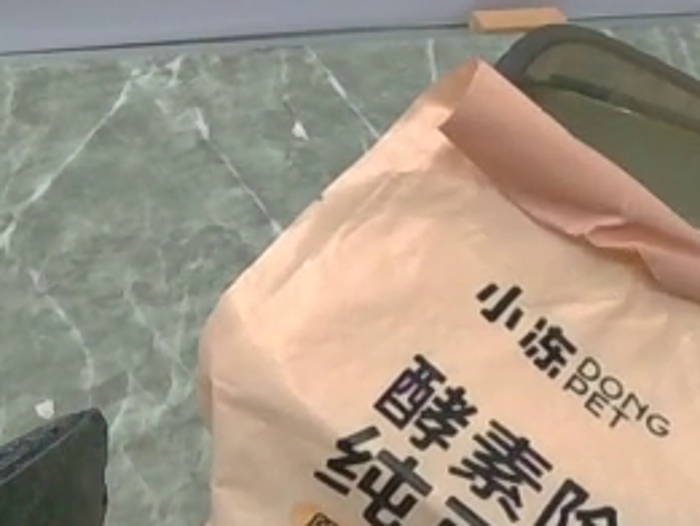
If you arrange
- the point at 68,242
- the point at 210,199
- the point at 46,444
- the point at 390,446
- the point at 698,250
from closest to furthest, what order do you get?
the point at 46,444 → the point at 698,250 → the point at 390,446 → the point at 68,242 → the point at 210,199

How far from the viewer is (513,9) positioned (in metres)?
0.82

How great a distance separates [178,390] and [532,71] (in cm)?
25.0

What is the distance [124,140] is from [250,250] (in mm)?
115

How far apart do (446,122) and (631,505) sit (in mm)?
108

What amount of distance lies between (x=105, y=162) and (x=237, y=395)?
360 mm

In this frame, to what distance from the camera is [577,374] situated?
10.51 inches

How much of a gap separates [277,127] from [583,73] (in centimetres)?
19.2

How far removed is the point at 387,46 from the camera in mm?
749

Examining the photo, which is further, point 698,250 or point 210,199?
point 210,199

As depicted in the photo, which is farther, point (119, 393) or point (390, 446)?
point (119, 393)

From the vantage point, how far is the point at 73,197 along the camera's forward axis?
59.7 cm

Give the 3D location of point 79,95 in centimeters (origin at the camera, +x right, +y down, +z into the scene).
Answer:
(-16.3, -10.1, 66.1)

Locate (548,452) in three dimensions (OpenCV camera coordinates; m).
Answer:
(0.051, 0.049, 0.266)

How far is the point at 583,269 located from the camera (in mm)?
263

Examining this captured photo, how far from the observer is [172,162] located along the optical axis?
629mm

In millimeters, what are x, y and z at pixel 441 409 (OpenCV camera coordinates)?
(24, 38, 271)

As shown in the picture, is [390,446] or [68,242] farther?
[68,242]

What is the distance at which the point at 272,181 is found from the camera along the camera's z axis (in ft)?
2.06

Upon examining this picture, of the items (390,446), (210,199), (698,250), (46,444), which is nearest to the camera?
(46,444)

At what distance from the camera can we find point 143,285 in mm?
555

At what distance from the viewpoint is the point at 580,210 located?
0.822ft

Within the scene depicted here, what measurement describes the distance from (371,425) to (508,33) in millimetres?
575
